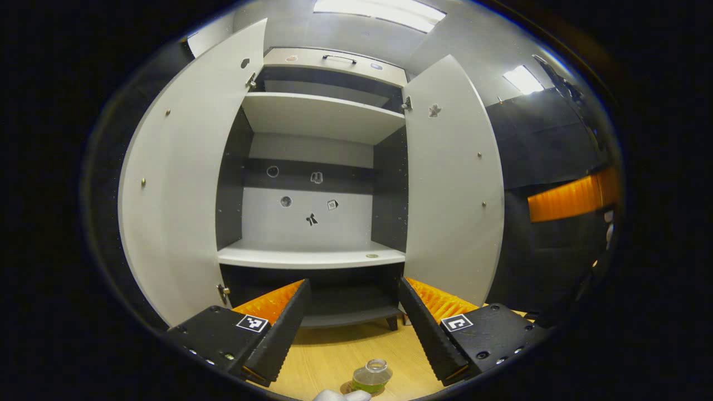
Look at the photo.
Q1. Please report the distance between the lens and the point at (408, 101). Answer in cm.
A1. ~47.5 cm.

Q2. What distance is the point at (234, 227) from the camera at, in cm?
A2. ~48.1 cm.

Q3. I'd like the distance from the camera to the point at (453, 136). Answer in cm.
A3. ~33.0 cm.

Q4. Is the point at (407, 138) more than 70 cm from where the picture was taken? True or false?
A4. False.

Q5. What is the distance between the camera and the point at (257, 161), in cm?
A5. ~57.4 cm.

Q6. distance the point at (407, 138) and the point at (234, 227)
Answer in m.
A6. ~0.633 m.

